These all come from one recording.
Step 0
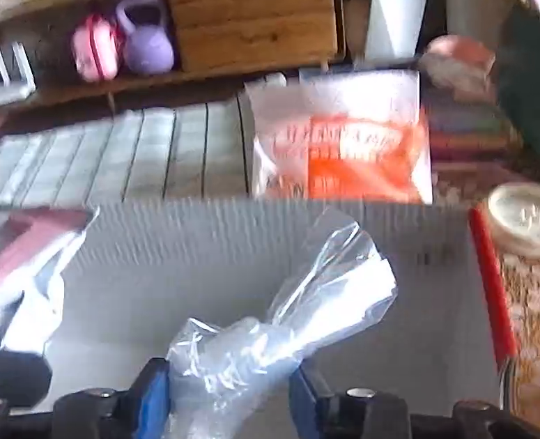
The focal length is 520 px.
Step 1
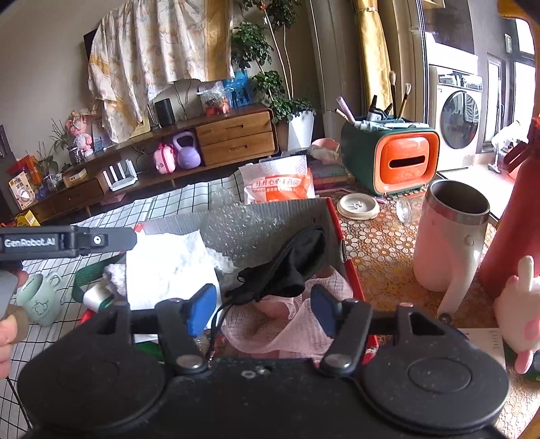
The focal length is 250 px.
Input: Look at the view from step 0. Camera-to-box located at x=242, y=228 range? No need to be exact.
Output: ~250 mm.
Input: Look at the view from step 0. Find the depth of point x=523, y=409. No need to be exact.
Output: ~247 mm.
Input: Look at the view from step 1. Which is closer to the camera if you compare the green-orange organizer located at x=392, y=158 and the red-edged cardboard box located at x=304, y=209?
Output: The red-edged cardboard box.
